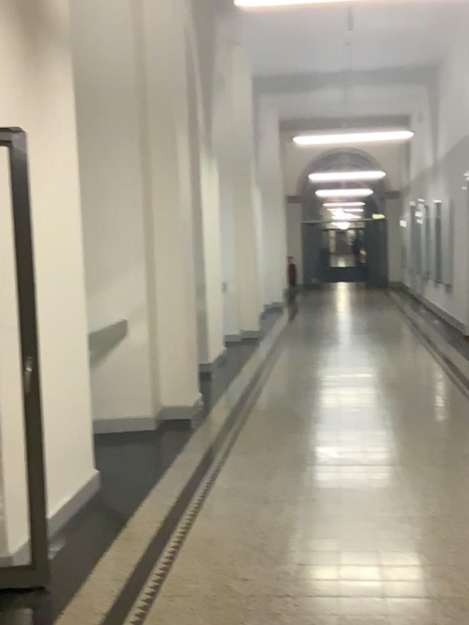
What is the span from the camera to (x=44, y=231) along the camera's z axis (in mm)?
5009

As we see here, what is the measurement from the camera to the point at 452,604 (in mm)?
3949

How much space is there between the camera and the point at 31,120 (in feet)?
16.0

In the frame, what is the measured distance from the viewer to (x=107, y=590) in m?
4.16

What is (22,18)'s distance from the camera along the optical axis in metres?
4.77

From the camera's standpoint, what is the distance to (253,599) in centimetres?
408
